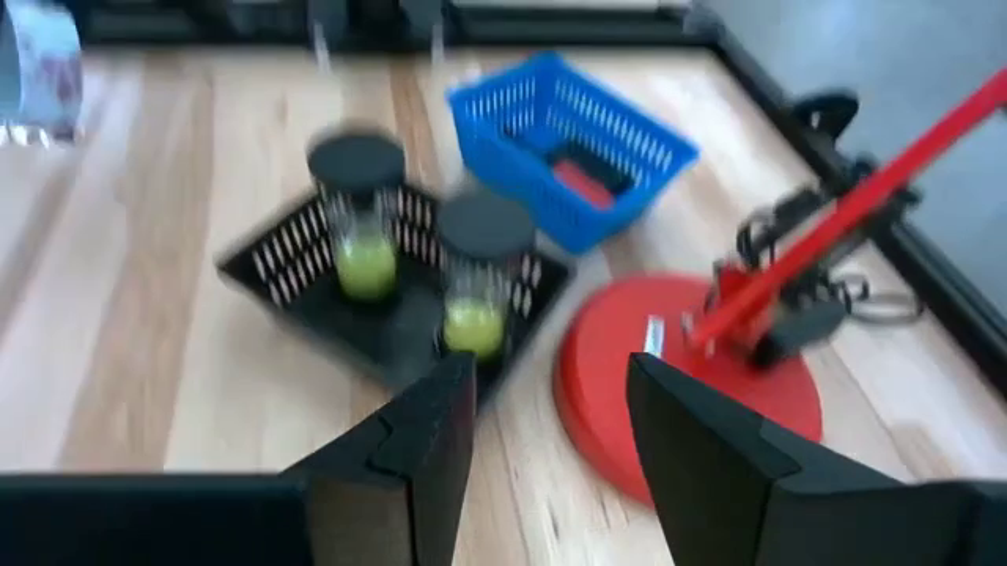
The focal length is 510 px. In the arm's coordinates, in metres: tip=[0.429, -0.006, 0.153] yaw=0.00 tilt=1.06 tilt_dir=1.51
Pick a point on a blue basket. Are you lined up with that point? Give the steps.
Blue basket: pixel (540, 101)
Going straight down, the gripper lands at: (488, 555)
Error right in the image ≈ 0.033 m
Error up in the image ≈ 0.338 m
Image right, in the arm's axes = (cos(yaw), sin(yaw)) = (cos(0.00), sin(0.00)) = (1.000, 0.000)
Image up, in the arm's axes = (-sin(yaw), cos(yaw)) = (0.000, 1.000)
Move = error right × image right + error up × image up = 0.033 × (1.000, 0.000) + 0.338 × (0.000, 1.000) = (0.033, 0.338) m
Target = tip + move = (0.429, -0.006) + (0.033, 0.338) = (0.462, 0.332) m
Distance to move = √(0.033² + 0.338²) = 0.340 m
Lined up (within 0.02 m)? 0.340 ≥ 0.02, so no
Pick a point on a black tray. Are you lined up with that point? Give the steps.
Black tray: pixel (386, 332)
Going straight down, the gripper lands at: (488, 555)
Error right in the image ≈ -0.063 m
Error up in the image ≈ 0.117 m
Image right, in the arm's axes = (cos(yaw), sin(yaw)) = (cos(0.00), sin(0.00)) = (1.000, 0.000)
Image up, in the arm's axes = (-sin(yaw), cos(yaw)) = (0.000, 1.000)
Move = error right × image right + error up × image up = -0.063 × (1.000, 0.000) + 0.117 × (0.000, 1.000) = (-0.063, 0.117) m
Target = tip + move = (0.429, -0.006) + (-0.063, 0.117) = (0.366, 0.111) m
Distance to move = √((-0.063)² + 0.117²) = 0.133 m
Lined up (within 0.02 m)? 0.133 ≥ 0.02, so no
